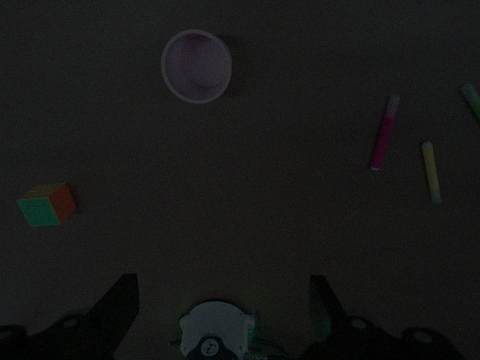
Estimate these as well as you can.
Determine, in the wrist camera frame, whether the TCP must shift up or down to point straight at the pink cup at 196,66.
up

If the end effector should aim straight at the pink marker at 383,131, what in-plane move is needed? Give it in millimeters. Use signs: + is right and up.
+251, +121

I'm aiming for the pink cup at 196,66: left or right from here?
left

